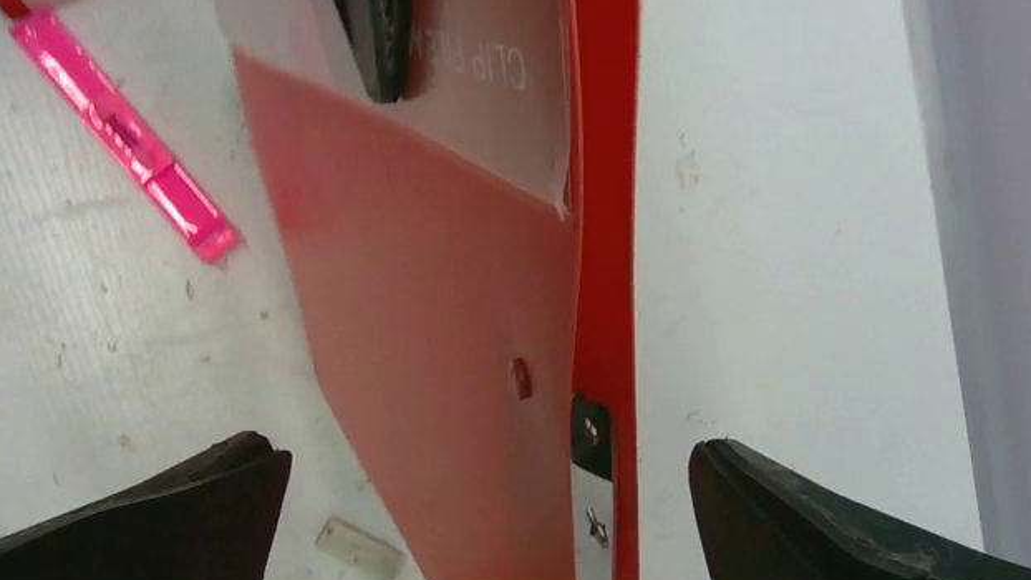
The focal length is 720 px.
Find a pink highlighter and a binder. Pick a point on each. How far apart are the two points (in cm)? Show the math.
Pink highlighter: at (42, 33), depth ≈ 38.9 cm
Binder: at (453, 191), depth ≈ 14.6 cm
Gap across the image ≈ 28.1 cm
Depth gap = 38.9 − 14.6 = 24.3 cm
Distance = √(gap across the image² + depth gap²) = √(28.1² + 24.3²) = 37.1 cm
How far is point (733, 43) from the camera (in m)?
0.50
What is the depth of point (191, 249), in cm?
42.1
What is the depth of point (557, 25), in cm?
9.6
